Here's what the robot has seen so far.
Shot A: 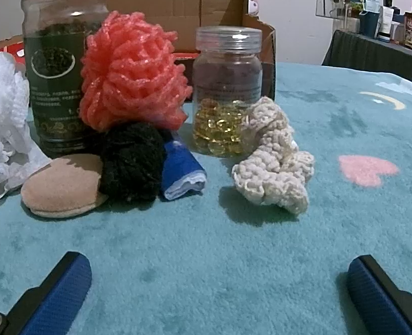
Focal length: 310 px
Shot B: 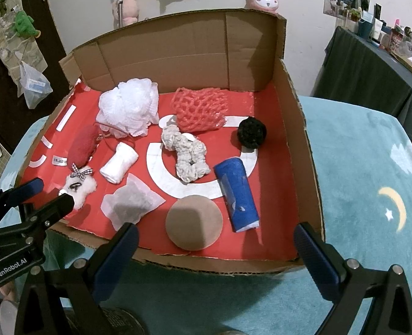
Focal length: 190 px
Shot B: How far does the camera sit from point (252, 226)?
15.8 centimetres
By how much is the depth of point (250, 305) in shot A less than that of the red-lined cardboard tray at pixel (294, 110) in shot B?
5.7 centimetres
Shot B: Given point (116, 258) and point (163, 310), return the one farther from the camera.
Point (163, 310)
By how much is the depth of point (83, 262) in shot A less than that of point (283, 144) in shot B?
8.2 centimetres
